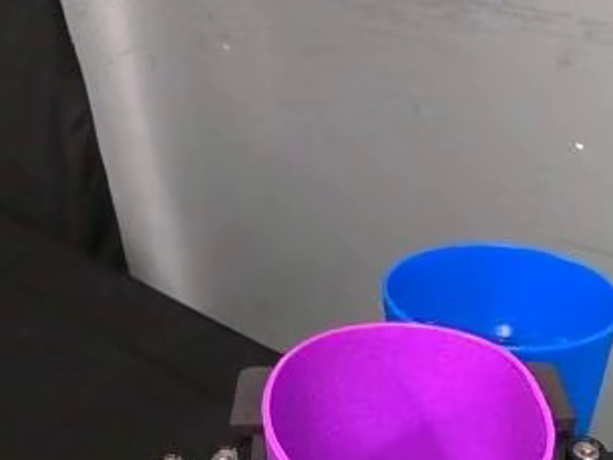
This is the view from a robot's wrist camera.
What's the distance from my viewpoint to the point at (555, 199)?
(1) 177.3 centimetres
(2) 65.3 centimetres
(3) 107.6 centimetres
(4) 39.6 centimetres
(2) 65.3 centimetres

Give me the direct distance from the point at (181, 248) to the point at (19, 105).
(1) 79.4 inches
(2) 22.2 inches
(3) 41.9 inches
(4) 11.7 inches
(4) 11.7 inches

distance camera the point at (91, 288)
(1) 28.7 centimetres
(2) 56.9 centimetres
(2) 56.9 centimetres

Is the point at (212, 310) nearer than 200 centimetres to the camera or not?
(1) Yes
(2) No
(1) Yes

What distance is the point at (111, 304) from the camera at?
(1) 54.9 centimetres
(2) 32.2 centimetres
(1) 54.9 centimetres

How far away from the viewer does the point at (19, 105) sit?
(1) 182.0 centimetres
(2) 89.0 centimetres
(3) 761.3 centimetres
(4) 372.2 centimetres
(2) 89.0 centimetres

